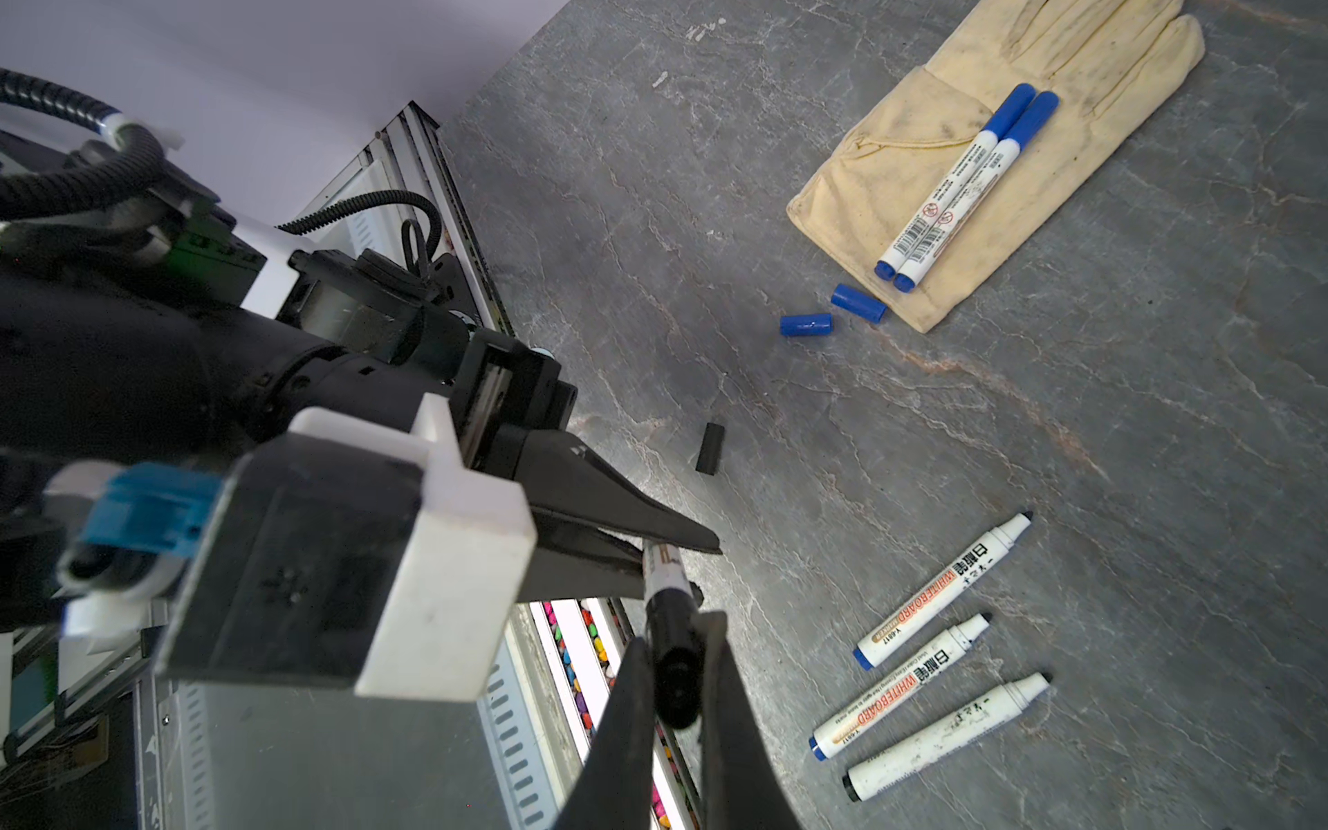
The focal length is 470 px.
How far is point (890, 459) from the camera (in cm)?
29.6
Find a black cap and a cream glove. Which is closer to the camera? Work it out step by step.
Black cap: pixel (676, 674), depth ≈ 8.4 cm
Cream glove: pixel (1078, 63), depth ≈ 29.1 cm
Comparison: 8.4 < 29.1
Closer to the camera: black cap
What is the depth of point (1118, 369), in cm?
26.3
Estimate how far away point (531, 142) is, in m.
0.469
